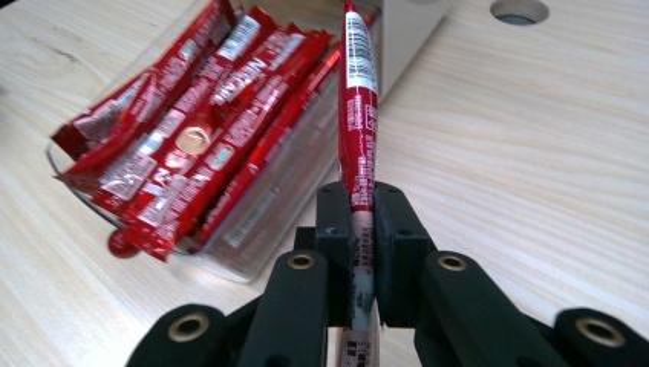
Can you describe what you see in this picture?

Black gripper fingers hold a slim red packet upright above a pale wood-grain surface, beside a clear plastic container filled with similar red packets.

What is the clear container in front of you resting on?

A light wood-grain surface

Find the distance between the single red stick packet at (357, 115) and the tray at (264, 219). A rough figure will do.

3 in

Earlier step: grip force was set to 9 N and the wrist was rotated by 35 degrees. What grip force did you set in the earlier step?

9 N

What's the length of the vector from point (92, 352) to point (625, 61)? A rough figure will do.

16 in

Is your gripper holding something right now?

Yes, it is.

